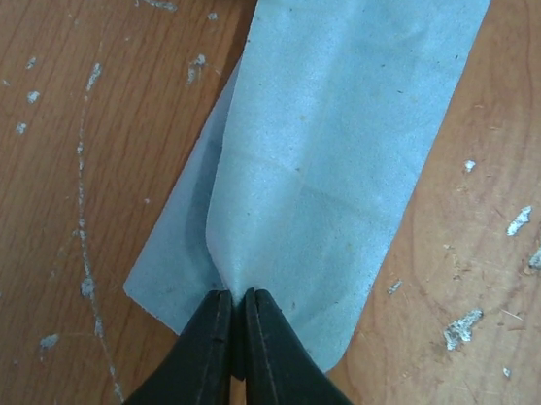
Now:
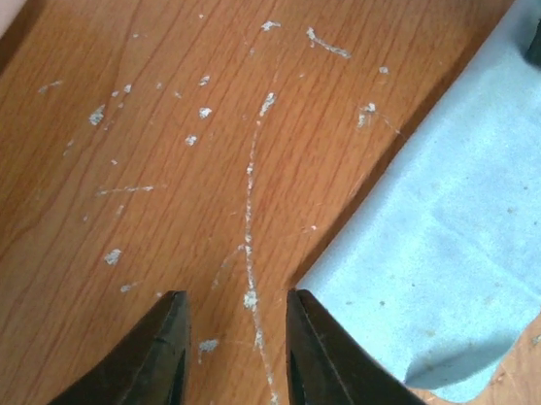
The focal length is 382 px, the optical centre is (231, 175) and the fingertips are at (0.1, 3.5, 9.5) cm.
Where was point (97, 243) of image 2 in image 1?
out of view
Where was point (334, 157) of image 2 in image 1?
[164, 121]
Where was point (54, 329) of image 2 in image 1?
out of view
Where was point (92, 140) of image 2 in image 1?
out of view
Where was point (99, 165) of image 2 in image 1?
out of view
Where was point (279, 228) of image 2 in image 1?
[111, 207]
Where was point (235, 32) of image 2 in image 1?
[59, 5]
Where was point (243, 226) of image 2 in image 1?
[76, 210]
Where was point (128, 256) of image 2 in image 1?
out of view
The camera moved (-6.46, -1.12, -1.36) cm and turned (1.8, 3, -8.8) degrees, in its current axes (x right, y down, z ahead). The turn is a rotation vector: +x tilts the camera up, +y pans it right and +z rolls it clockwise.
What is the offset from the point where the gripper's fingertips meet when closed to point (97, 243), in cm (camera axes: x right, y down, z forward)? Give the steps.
Same point in image 1: out of view, so can't triangulate
Depth by eye ≈ 14.1 cm
Right of the camera = (x − centre x) × depth / focal length = (97 − 231) × 14.1 / 382 = -4.9 cm
Down from the camera = (y − centre y) × depth / focal length = (243 − 175) × 14.1 / 382 = 2.5 cm
From the fingertips = (right, down, depth) − fingertips = (-4.9, 2.5, 14.1) − (0.1, 3.5, 9.5) = (-5.0, -1.0, 4.6) cm
Would the fingertips close on that exact spot? no
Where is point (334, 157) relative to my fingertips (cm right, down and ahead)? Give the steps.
Same point in image 1: (164, 121)
Lens distortion: small
Corrected for the turn = (164, 121) rotated by (-1.8, -3, 8.8) degrees = (152, 121)
Parallax in x = 152 − 334 = -182 px
Pixels from centre = 152 − 231 = -79 px
Depth = (focal length × move right − pixels from centre × move ahead) / parallax = (382 × (-6.46) − (-79) × (-1.36)) / (-182) = (-2467.72 − 107.44) / (-182) = -2575.16 / (-182) = 14.1 cm
Right of the camera = (x − centre x) × depth / focal length = (334 − 231) × 14.1 / 382 = 3.8 cm
Down from the camera = (y − centre y) × depth / focal length = (157 − 175) × 14.1 / 382 = -0.7 cm
From the fingertips = (right, down, depth) − fingertips = (3.8, -0.7, 14.1) − (0.1, 3.5, 9.5) = (3.7, -4.2, 4.6) cm
Would the fingertips close on that exact spot? no
